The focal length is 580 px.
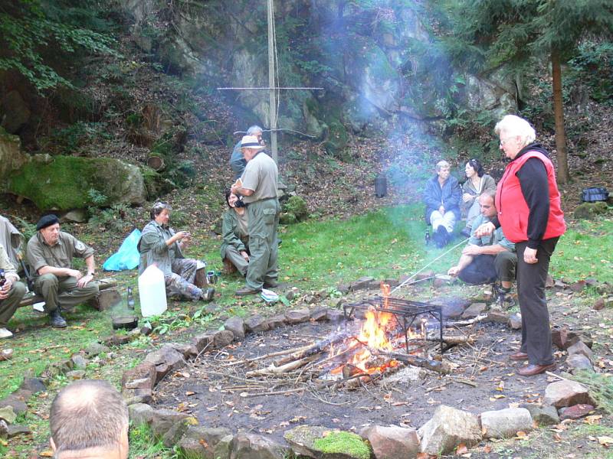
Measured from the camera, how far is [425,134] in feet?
55.9

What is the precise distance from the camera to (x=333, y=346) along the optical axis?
5023 mm

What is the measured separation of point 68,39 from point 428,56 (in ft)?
27.2

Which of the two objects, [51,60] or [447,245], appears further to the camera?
[51,60]

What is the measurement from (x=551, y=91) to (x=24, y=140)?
46.3 ft

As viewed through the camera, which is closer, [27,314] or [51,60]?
[27,314]

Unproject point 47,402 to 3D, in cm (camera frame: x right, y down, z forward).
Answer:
(-194, 130, 433)

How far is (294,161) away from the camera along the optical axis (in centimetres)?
1537

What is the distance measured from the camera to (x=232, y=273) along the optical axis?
831 centimetres

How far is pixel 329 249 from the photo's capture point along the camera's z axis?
9.67 metres

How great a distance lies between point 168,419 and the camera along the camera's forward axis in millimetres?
3645

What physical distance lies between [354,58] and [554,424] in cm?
1490

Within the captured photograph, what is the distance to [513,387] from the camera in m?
4.09

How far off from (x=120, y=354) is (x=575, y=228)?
7392mm

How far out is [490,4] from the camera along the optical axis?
11.2 metres

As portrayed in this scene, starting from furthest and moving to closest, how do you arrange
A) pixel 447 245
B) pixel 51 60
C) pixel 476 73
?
pixel 476 73 → pixel 51 60 → pixel 447 245

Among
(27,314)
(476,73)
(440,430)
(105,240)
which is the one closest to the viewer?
(440,430)

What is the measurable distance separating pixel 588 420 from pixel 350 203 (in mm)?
9993

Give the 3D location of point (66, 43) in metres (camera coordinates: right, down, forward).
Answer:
(-4.85, -3.77, 11.67)

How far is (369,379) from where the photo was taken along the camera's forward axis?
4352 millimetres

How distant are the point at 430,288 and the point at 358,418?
3.35 metres

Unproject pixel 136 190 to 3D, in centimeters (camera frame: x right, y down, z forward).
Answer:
(-363, -85, 1238)

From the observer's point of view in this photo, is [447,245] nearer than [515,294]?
No
